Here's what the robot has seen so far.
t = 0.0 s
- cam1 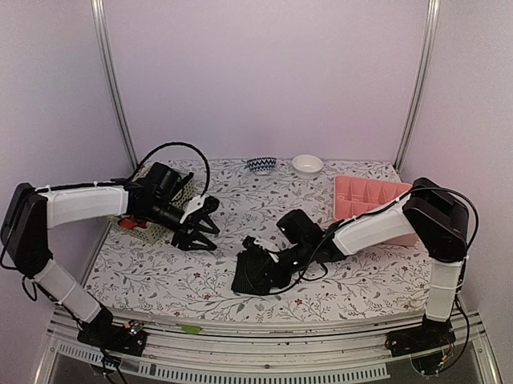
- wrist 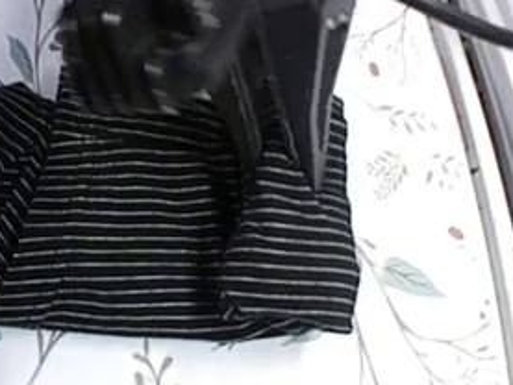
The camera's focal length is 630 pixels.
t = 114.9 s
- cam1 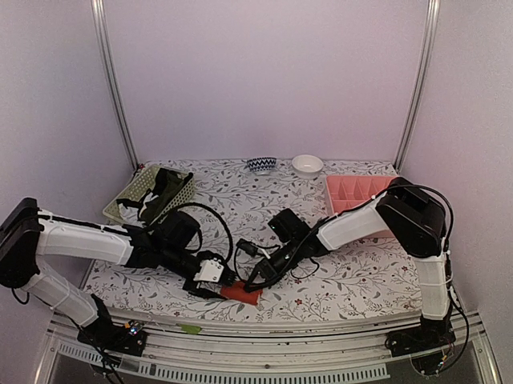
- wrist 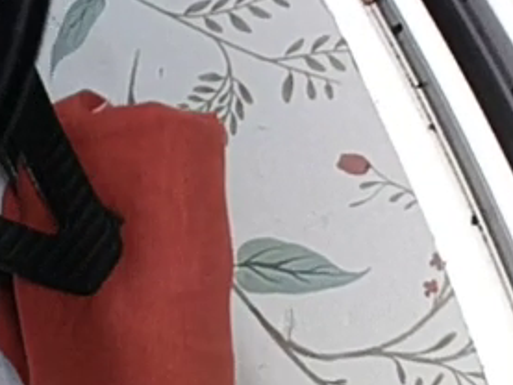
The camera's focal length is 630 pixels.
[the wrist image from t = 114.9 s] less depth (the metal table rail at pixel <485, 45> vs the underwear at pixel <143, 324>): the underwear
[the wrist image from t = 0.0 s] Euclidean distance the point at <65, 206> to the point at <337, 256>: 10.2 cm
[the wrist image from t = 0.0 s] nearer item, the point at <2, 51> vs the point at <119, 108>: the point at <119, 108>
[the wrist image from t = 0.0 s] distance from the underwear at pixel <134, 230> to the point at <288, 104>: 7.4 cm
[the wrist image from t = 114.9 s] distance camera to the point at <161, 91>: 17.9 cm
